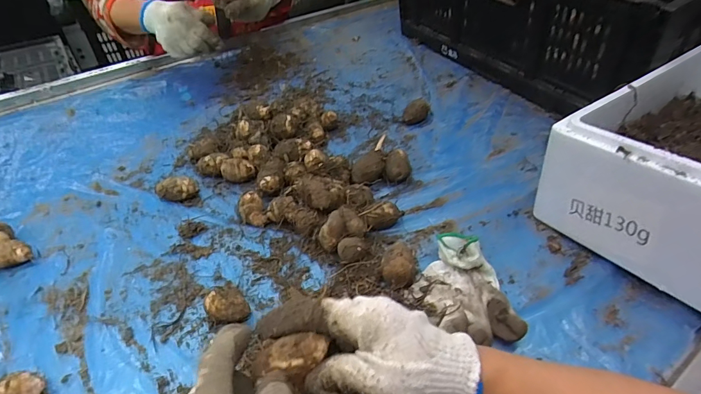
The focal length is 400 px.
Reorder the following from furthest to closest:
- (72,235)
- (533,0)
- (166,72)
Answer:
(166,72) → (533,0) → (72,235)

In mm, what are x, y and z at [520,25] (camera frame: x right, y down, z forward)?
(303, -306, 720)

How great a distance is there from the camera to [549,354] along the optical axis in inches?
15.98

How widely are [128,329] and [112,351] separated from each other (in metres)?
0.027

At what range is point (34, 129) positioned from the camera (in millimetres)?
760

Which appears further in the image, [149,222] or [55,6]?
[55,6]

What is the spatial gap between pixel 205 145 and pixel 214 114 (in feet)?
0.481

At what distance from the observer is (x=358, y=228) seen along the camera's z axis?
510mm

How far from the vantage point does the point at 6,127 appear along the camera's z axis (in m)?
0.769

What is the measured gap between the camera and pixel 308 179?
0.525 meters

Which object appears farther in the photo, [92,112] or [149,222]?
[92,112]

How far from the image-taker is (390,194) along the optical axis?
23.20 inches

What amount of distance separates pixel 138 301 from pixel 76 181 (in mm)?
294

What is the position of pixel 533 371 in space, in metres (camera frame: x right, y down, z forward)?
(0.141, 0.134, 0.310)

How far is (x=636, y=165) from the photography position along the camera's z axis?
0.401 metres

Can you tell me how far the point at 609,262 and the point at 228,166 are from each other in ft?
1.704

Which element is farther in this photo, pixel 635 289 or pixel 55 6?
pixel 55 6

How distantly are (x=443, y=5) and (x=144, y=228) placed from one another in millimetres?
728

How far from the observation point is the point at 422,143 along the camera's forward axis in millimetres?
684

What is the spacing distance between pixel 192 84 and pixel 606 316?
2.776ft

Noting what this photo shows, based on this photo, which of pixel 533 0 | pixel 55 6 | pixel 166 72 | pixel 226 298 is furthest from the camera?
pixel 55 6

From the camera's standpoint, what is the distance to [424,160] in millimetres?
651

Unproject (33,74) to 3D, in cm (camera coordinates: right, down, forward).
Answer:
(-86.6, -33.4, 110.0)
